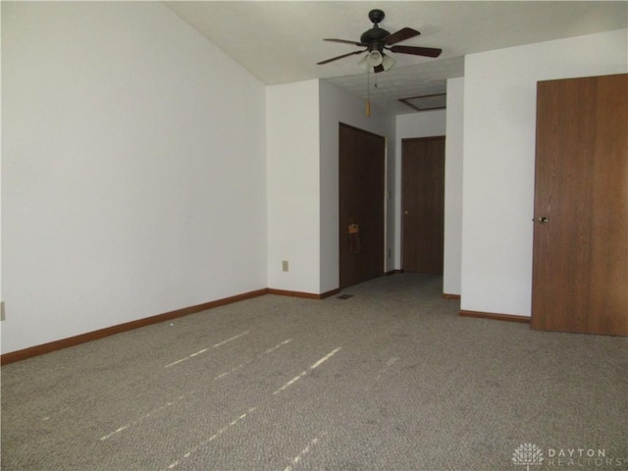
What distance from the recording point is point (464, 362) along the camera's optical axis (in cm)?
281

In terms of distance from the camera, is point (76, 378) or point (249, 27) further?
point (249, 27)

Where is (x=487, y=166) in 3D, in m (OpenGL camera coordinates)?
(1.53, 0.61, -3.91)

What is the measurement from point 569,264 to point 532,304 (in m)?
0.43

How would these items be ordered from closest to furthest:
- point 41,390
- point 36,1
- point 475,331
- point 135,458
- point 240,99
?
point 135,458 < point 41,390 < point 36,1 < point 475,331 < point 240,99

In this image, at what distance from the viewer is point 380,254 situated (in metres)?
6.20

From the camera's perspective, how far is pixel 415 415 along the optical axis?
209cm

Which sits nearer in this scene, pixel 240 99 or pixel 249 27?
pixel 249 27

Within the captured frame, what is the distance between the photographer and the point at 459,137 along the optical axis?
15.5ft

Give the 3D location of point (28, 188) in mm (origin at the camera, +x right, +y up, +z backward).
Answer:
(-1842, 301, -2861)

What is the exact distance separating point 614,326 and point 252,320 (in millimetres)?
2880

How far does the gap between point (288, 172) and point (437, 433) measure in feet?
11.5

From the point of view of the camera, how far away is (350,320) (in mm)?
3900

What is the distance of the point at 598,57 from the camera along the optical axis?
3.48 meters

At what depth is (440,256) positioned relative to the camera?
6496mm

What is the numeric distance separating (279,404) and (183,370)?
0.78 m

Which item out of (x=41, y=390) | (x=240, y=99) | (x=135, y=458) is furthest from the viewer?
(x=240, y=99)

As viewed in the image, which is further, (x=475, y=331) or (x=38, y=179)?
(x=475, y=331)

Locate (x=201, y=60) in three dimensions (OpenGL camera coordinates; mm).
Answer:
(-1053, 1641, -4148)

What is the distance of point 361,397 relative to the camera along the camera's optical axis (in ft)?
7.52

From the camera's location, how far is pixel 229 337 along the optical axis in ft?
11.1

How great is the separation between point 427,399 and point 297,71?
3.49m

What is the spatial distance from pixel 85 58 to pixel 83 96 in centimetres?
28
